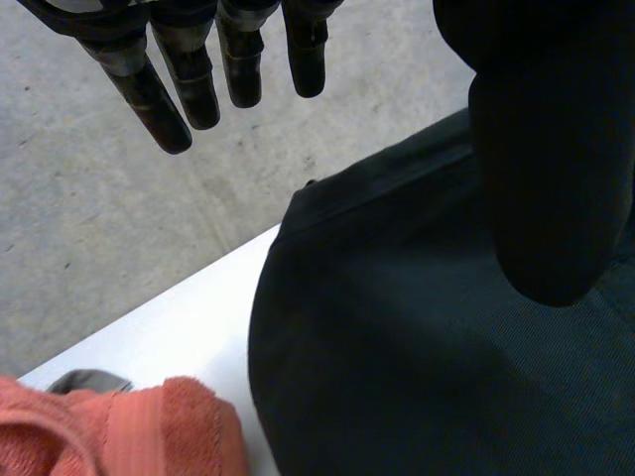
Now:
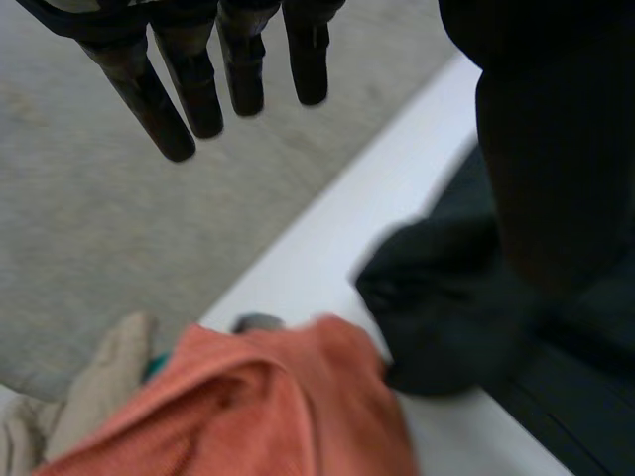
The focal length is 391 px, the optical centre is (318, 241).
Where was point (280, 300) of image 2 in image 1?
[136, 359]
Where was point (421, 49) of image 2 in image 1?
[360, 138]
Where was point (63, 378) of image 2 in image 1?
out of view
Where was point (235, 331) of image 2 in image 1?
[53, 389]
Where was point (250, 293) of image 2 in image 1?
[104, 345]
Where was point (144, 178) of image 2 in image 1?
[7, 171]
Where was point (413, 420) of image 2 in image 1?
out of view
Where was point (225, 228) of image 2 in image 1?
[99, 260]
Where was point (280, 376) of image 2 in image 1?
[64, 461]
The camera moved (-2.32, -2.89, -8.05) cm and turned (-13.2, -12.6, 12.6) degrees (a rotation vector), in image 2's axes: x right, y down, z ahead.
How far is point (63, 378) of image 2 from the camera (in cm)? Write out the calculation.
Match in image 1: out of view, so can't triangulate
Estimated depth ≈ 61.1 cm
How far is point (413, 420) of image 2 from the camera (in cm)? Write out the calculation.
Match in image 1: out of view, so can't triangulate
Estimated depth ≈ 27.1 cm
